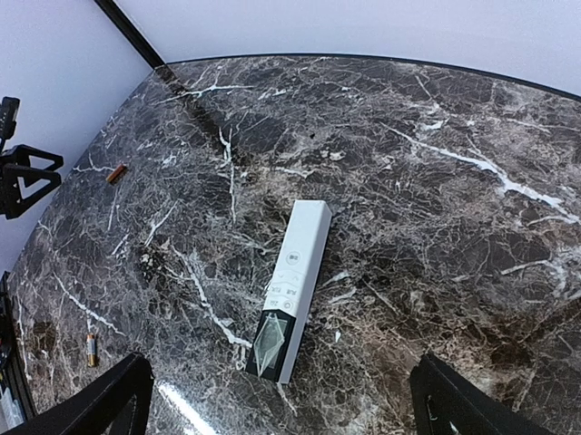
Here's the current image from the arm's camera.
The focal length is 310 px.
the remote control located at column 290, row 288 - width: 3.6 cm
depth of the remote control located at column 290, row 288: 23.3 cm
